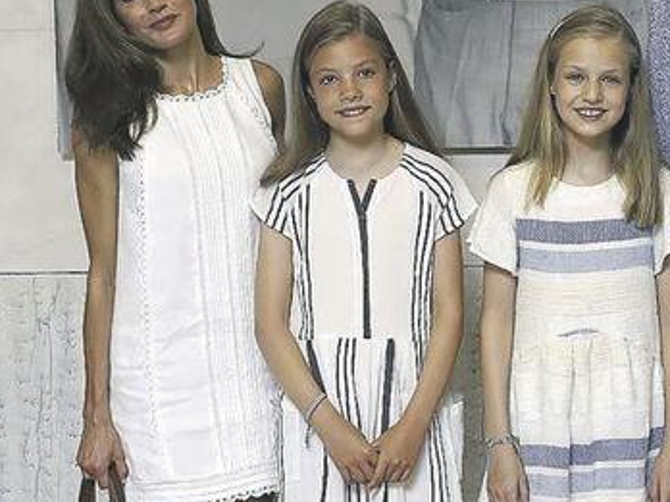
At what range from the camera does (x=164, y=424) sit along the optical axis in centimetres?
301

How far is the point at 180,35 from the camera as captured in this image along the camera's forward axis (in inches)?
118

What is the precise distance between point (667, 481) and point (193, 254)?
87 cm

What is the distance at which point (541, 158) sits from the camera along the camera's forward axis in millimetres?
2990

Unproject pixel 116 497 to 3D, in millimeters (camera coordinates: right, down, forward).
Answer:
(-372, 419, 3050)

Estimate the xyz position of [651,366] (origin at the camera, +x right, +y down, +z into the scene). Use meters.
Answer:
(0.53, 0.19, 2.98)

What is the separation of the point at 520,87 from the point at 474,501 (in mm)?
847

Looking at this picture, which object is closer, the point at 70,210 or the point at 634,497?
the point at 634,497

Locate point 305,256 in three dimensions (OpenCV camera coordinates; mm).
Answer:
(-50, 10, 2973)

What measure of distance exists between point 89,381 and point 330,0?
3.05 feet

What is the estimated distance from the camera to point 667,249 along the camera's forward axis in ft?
9.71

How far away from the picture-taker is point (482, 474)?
3626 millimetres

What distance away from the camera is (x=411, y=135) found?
308 centimetres

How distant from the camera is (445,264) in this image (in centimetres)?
298

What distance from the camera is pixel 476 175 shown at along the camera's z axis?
3.57 meters

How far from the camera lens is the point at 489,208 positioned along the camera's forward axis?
3.01m

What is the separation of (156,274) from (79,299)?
679 mm

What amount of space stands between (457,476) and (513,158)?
547 millimetres

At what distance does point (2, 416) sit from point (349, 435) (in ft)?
3.40

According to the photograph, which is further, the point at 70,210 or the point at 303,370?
the point at 70,210

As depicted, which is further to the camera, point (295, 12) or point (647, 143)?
point (295, 12)
